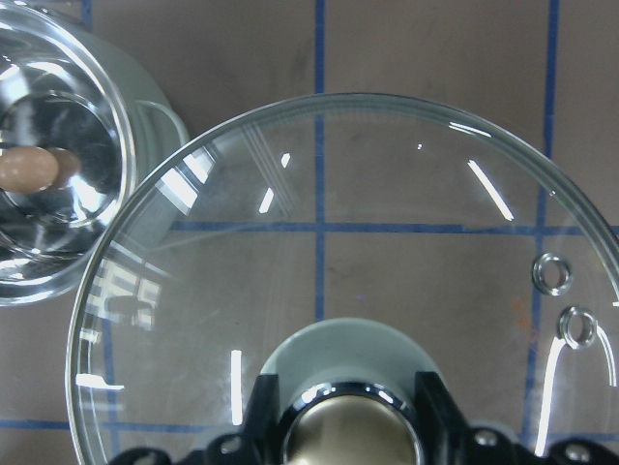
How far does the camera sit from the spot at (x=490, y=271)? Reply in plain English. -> Its depth is about 0.444 m.
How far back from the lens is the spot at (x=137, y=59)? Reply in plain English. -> Roughly 0.462 m from the viewpoint.
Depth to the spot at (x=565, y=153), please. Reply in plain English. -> Roughly 0.463 m.
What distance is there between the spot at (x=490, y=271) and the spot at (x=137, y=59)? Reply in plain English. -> Just about 0.419 m.
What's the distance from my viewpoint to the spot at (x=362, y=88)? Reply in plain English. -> It's about 0.460 m away.
